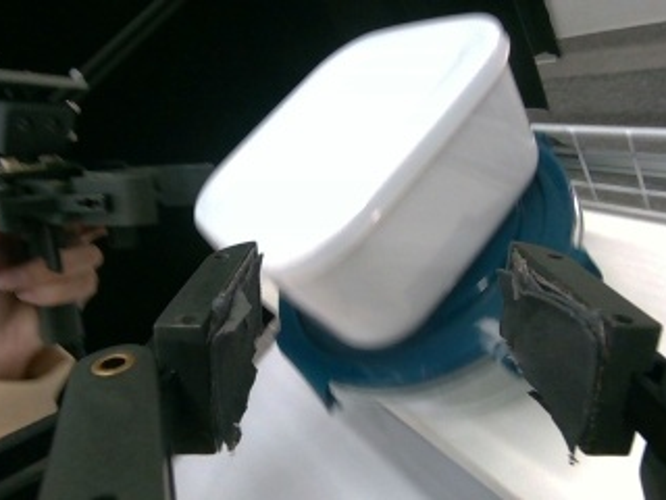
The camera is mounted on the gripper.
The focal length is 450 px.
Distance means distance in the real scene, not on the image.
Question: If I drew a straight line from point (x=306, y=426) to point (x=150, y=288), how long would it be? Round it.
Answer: about 67 cm

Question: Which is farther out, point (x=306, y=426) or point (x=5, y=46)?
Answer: point (x=5, y=46)

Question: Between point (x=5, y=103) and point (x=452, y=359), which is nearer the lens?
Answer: point (x=452, y=359)

